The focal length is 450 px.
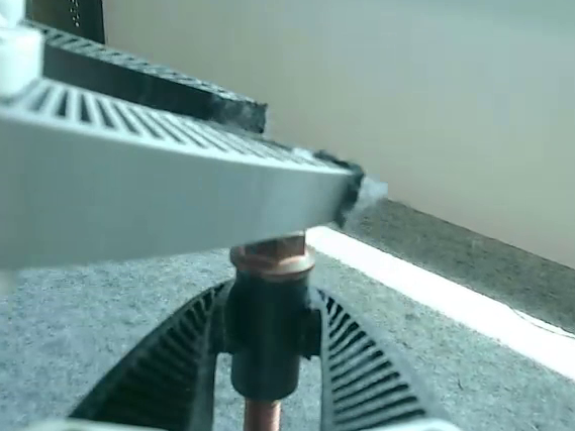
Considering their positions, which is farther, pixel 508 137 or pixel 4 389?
pixel 508 137

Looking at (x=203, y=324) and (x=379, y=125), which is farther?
(x=379, y=125)

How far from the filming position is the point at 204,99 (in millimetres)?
117

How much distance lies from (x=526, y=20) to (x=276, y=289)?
1.311 ft

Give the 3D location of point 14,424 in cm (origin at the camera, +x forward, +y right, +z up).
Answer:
(23.8, -14.0, -10.8)

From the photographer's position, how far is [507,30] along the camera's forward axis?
40.2 centimetres

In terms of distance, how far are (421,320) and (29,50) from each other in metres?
0.327

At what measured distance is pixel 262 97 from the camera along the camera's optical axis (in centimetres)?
58.7

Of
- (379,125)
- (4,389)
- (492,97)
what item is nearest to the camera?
(4,389)

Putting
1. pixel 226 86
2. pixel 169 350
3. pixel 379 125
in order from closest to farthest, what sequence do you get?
pixel 169 350 → pixel 379 125 → pixel 226 86

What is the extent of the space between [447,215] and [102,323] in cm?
35.7

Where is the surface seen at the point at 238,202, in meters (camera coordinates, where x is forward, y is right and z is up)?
(0.075, -0.008, 0.002)

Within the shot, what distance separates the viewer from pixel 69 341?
0.954ft

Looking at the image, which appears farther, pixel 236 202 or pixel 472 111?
pixel 472 111

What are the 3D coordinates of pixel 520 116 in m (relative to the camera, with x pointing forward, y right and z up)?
(0.419, 0.217, 0.092)

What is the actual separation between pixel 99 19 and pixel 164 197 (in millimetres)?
770

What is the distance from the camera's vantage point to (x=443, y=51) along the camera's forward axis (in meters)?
0.440

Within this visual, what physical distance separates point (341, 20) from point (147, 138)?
47.6 centimetres

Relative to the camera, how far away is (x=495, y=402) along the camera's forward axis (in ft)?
0.933

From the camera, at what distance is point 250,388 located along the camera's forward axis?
119mm

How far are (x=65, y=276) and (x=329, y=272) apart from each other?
0.675 feet

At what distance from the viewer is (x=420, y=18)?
1.448ft

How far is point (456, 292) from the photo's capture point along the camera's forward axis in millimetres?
381
